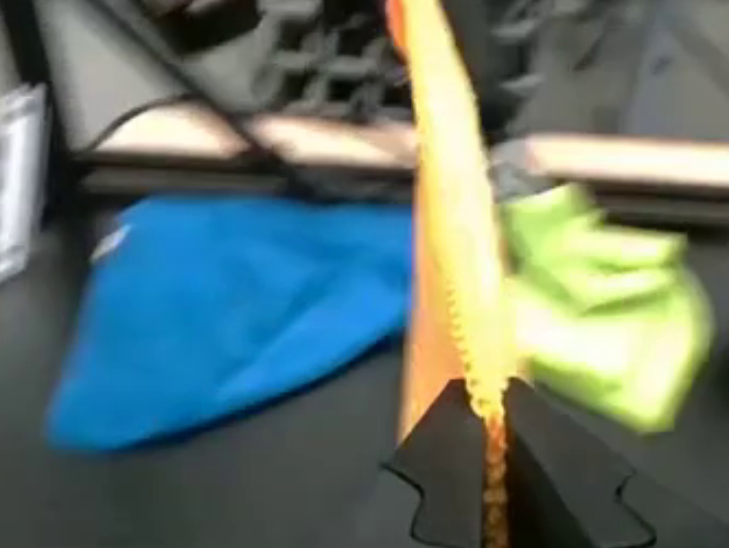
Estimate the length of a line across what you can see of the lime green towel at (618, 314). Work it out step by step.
Real size ≈ 15.4 cm
Edges: (520, 266), (703, 356)
Size in the image = √((703 - 520)² + (356 - 266)²) = 204 px
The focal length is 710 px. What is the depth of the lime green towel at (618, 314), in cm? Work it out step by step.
Distance = focal length × real size / size in the image = 710 × 15.4 / 204 = 53.6 cm
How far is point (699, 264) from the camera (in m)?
0.630
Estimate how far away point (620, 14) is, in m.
3.138
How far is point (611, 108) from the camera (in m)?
2.780
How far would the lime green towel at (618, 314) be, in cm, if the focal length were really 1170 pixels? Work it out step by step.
Distance = focal length × real size / size in the image = 1170 × 15.4 / 204 = 88.3 cm
